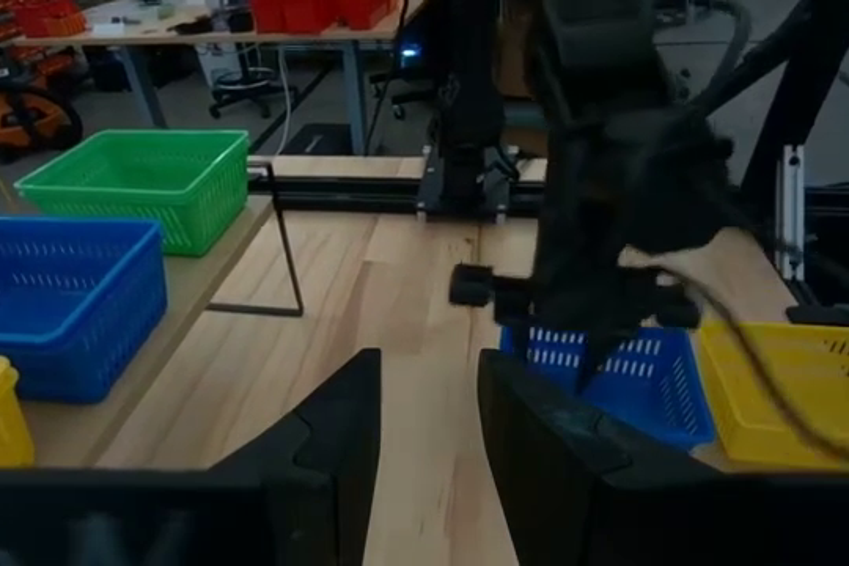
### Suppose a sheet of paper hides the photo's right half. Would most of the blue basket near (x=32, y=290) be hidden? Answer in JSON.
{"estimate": "no"}

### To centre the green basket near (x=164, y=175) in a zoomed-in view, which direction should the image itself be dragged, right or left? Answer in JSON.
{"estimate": "right"}

